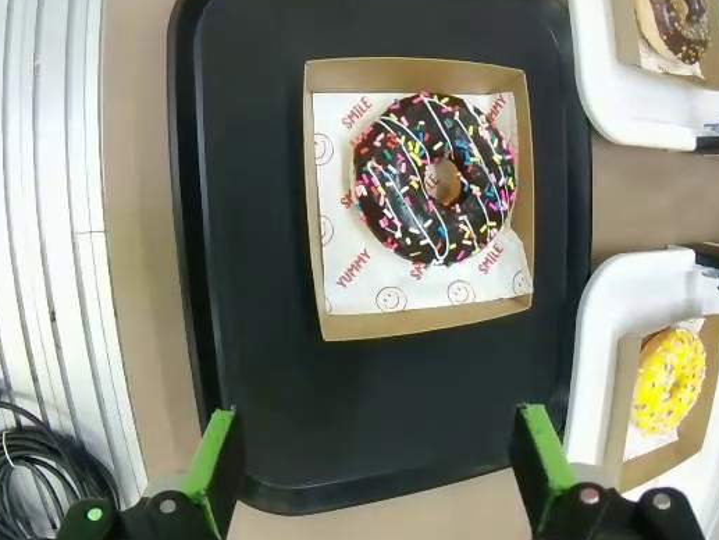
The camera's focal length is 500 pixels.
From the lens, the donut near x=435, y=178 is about 0.258 m away.
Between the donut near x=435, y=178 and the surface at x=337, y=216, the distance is 0.057 m.
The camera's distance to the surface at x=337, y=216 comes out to 0.272 m.
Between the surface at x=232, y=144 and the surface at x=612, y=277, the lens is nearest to the surface at x=232, y=144.
